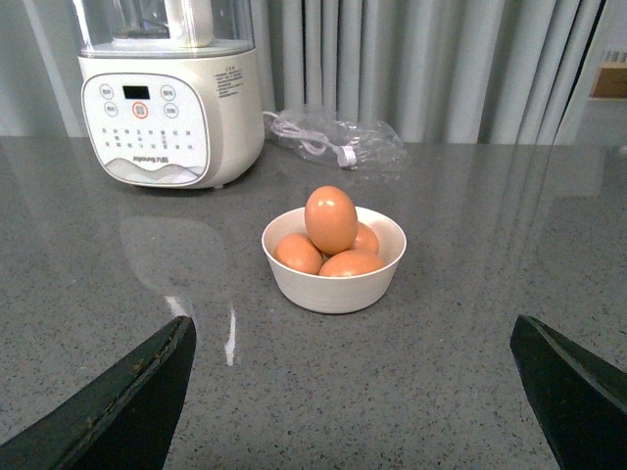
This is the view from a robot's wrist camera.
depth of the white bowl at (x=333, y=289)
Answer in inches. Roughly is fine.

11 inches.

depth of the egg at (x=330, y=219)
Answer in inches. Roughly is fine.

12 inches.

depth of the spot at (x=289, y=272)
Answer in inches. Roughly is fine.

11 inches.

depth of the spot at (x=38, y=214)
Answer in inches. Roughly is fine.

18 inches.

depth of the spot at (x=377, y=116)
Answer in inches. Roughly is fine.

28 inches.

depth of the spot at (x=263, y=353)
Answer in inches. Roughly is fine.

11 inches.

